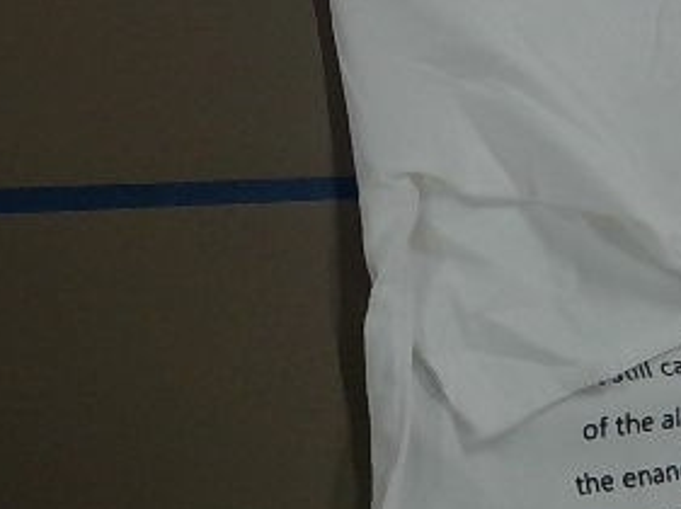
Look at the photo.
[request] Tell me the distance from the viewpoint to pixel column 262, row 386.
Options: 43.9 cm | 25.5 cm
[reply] 43.9 cm
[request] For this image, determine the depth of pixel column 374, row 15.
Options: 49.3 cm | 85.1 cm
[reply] 49.3 cm
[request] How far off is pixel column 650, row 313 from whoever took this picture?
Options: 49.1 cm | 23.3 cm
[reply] 49.1 cm
